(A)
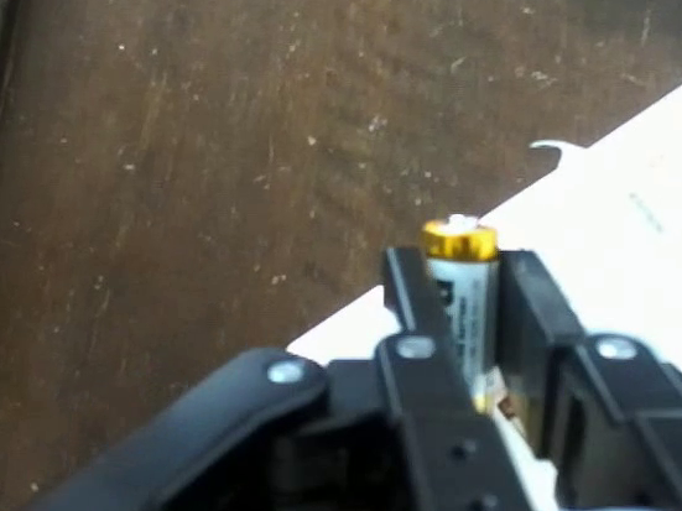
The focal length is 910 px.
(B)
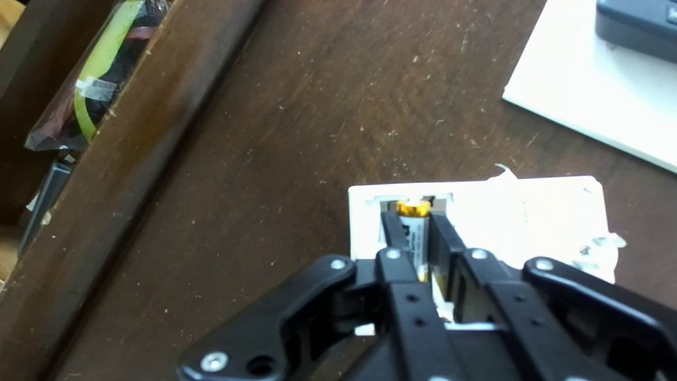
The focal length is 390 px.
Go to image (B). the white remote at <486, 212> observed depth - 7.9 inches
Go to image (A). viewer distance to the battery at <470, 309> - 6.4 inches
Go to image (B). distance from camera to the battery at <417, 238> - 6.4 inches
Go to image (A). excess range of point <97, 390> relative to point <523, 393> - 3.0 inches
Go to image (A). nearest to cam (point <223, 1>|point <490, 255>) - point <490, 255>
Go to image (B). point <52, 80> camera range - 11.8 inches
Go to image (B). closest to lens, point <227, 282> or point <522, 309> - point <522, 309>
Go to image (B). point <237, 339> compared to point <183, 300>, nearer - point <237, 339>
